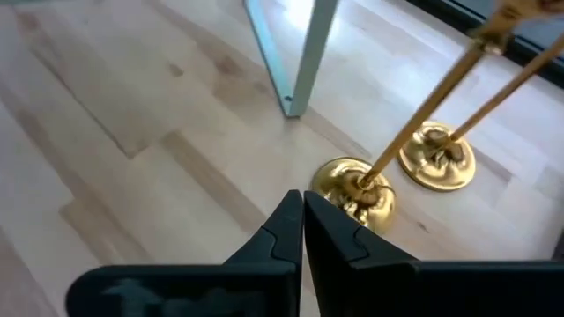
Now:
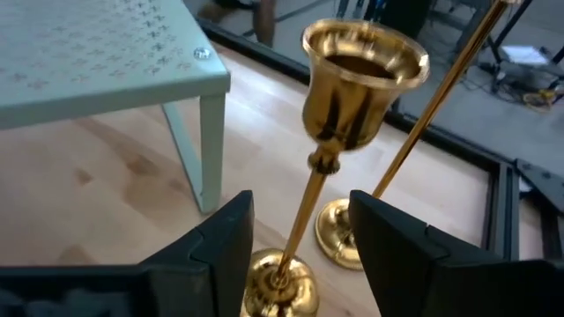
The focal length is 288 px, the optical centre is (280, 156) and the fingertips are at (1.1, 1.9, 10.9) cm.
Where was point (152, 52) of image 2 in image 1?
out of view
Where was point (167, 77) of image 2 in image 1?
out of view
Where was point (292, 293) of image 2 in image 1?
[373, 200]
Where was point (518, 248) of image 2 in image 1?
out of view
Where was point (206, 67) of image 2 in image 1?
out of view
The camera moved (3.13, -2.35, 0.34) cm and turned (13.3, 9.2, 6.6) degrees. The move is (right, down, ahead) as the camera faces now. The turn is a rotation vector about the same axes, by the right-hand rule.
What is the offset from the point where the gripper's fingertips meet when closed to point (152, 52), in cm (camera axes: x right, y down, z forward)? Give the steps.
Match in image 1: out of view, so can't triangulate
Depth ≈ 15.9 cm
Right of the camera = (x − centre x) × depth / focal length = (152 − 280) × 15.9 / 288 = -7.1 cm
Down from the camera = (y − centre y) × depth / focal length = (52 − 156) × 15.9 / 288 = -5.7 cm
Offset = (right, down, depth) − fingertips = (-7.1, -5.7, 15.9) − (1.1, 1.9, 10.9) = (-8.2, -7.6, 5.0) cm
Between the fingers? no
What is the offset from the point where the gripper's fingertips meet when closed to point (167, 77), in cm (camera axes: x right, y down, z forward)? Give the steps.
Match in image 1: out of view, so can't triangulate
Depth ≈ 14.5 cm
Right of the camera = (x − centre x) × depth / focal length = (167 − 280) × 14.5 / 288 = -5.7 cm
Down from the camera = (y − centre y) × depth / focal length = (77 − 156) × 14.5 / 288 = -4.0 cm
Offset = (right, down, depth) − fingertips = (-5.7, -4.0, 14.5) − (1.1, 1.9, 10.9) = (-6.8, -5.9, 3.6) cm
Between the fingers? no
